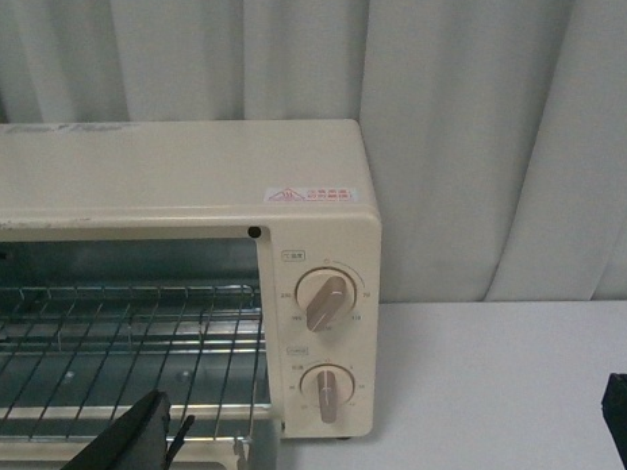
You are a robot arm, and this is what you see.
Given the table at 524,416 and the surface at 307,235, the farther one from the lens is the table at 524,416.
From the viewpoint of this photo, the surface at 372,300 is 329 mm away.
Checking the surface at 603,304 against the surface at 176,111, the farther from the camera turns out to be the surface at 603,304.
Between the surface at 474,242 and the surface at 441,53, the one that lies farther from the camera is the surface at 474,242.
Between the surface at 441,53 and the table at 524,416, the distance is 312 mm.
